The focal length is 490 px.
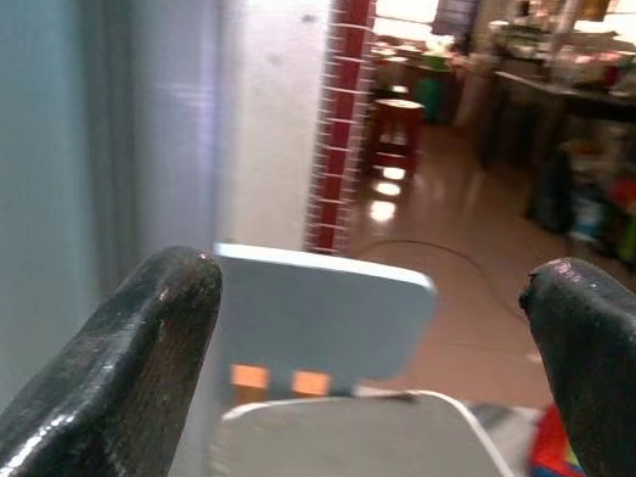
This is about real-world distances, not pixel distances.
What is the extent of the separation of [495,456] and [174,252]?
71.9 cm

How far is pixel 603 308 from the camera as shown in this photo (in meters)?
0.076

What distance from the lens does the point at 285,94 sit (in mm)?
871

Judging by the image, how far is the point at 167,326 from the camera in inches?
2.94

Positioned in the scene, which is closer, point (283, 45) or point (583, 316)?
point (583, 316)

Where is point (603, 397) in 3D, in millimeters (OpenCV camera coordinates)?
(44, 25, 73)

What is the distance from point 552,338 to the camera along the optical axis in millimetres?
90

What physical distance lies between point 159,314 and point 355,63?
0.811m

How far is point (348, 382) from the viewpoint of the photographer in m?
0.724

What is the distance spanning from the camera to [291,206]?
3.126 ft

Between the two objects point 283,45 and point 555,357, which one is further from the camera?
point 283,45

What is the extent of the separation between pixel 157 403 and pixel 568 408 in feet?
0.229

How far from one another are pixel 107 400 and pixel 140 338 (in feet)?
0.033

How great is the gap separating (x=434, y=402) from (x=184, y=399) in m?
0.746

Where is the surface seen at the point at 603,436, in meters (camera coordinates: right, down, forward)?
(0.045, 0.031, 0.073)

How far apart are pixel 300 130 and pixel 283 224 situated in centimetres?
19.0

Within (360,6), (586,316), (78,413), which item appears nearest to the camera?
(78,413)

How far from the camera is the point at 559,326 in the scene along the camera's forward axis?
0.087 m

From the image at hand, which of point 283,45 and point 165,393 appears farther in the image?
point 283,45

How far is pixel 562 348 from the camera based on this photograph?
3.41 inches

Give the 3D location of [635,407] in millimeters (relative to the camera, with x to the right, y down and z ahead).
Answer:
(45, 24, 66)

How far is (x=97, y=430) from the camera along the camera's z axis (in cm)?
5.8

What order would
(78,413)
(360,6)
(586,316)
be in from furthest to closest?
(360,6)
(586,316)
(78,413)
